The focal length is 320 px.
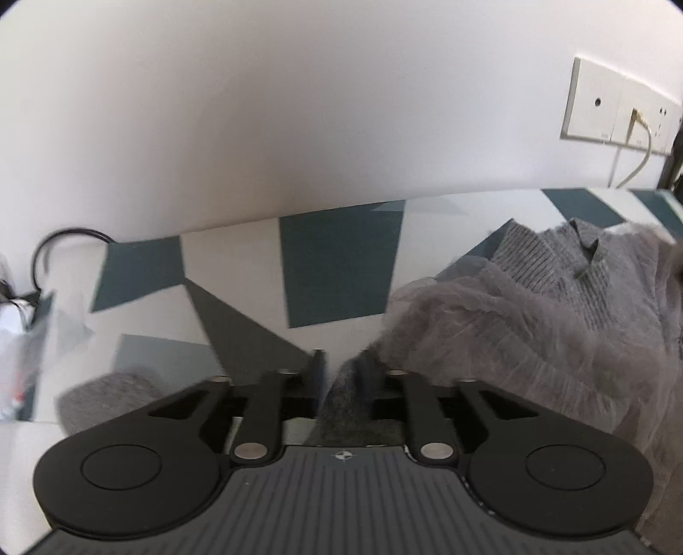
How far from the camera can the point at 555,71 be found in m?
0.20

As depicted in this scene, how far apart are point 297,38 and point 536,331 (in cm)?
24.0

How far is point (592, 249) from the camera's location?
193 millimetres

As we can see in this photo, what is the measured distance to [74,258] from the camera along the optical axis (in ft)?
0.79

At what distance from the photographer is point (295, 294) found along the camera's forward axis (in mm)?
210

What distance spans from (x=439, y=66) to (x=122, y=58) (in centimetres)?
24.2

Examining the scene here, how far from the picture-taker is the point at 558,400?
128 mm

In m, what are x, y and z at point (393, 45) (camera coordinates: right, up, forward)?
(0.037, 0.172, 0.183)

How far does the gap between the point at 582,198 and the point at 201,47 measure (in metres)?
0.39

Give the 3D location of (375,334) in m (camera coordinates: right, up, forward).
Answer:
(0.019, -0.031, 0.186)

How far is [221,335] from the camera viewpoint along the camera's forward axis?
0.19m

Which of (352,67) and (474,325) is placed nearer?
(474,325)

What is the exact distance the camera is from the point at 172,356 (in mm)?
183

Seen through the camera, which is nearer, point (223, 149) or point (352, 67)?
point (352, 67)

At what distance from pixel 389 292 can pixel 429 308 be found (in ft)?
0.15

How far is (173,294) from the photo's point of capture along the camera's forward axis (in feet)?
0.72

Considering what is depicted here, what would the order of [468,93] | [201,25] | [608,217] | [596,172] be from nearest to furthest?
[201,25] → [468,93] → [608,217] → [596,172]

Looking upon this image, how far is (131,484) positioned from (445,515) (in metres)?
0.06

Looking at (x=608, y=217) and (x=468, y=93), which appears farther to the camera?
(x=608, y=217)

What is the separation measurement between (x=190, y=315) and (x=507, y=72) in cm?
32.0

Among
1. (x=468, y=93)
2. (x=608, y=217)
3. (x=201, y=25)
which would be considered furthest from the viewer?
(x=608, y=217)

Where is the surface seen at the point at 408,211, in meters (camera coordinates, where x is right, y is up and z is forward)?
(0.056, 0.060, 0.262)

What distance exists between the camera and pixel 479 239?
0.23 meters
